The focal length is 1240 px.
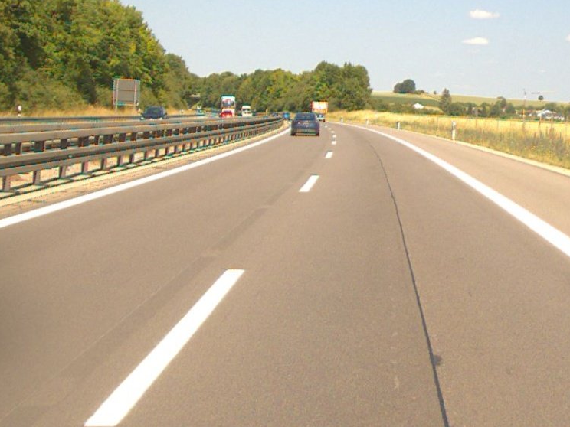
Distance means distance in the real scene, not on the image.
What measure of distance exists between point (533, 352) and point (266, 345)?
1732 mm

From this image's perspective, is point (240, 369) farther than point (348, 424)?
Yes

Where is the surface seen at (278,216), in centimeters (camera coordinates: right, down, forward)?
(-8, 4, 1803)

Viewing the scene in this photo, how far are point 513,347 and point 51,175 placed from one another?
20143mm

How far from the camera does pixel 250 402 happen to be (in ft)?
21.9

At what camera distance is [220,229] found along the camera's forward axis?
1599 centimetres

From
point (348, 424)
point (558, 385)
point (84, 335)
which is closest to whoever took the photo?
point (348, 424)

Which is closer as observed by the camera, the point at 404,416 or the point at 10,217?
the point at 404,416

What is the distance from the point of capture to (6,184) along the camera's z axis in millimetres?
22234

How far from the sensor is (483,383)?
23.1 feet

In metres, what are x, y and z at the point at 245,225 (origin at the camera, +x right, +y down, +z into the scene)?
(-0.51, 0.15, 16.63)

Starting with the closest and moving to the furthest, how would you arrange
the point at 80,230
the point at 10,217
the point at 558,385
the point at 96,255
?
the point at 558,385
the point at 96,255
the point at 80,230
the point at 10,217

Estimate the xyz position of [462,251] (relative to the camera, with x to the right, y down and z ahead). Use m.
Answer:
(1.99, 0.41, 13.83)

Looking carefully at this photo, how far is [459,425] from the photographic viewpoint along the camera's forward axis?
241 inches

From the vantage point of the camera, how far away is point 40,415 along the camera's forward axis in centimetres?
655

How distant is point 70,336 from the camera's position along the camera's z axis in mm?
8594

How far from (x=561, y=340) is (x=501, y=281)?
2.88 m

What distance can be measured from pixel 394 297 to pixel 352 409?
395cm

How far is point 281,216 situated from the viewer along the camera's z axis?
1807 cm

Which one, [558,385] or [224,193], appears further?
[224,193]

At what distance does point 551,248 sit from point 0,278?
19.8ft

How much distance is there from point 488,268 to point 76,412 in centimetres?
631

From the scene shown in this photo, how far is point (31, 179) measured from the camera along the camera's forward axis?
25297 millimetres
